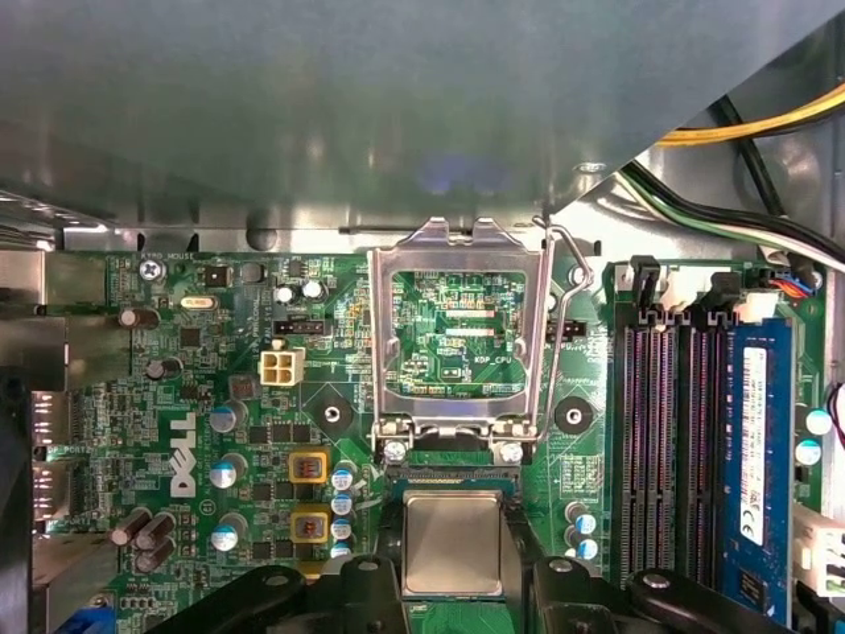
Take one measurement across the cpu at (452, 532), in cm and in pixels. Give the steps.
Physical size ≈ 3.2 cm
Edge pixels: (452, 490), (452, 596)
Size in the image = 596 − 490 = 106 px
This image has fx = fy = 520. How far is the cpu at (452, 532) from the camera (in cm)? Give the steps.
Distance from the camera = focal length × physical size / size in the image = 520 × 3.2 / 106 = 15.7 cm
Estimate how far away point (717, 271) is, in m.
0.160
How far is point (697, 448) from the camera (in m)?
0.158
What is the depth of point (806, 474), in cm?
16.3
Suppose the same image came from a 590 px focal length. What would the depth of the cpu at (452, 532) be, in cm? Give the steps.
Distance from the camera = focal length × physical size / size in the image = 590 × 3.2 / 106 = 17.8 cm
